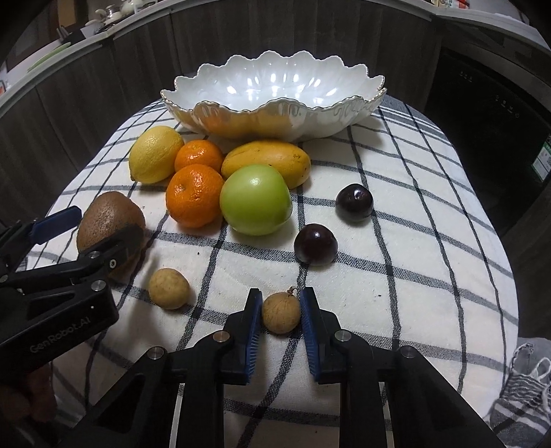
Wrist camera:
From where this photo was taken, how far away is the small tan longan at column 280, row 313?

10.2 cm.

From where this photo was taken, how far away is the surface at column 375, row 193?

18.3 cm.

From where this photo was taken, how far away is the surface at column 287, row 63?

31.7 cm.

